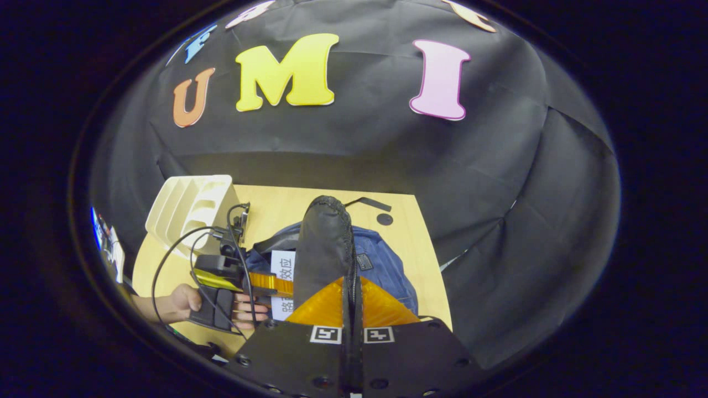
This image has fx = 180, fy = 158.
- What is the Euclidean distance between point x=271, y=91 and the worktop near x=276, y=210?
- 47.7 centimetres
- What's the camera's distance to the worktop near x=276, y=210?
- 62.5 centimetres
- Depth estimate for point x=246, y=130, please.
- 51.3 centimetres
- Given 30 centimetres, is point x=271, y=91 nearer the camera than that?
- no
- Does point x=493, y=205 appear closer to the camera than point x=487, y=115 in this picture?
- no
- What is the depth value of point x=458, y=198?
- 60.1 centimetres
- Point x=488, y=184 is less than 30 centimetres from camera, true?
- no
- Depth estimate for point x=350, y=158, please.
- 57.2 centimetres
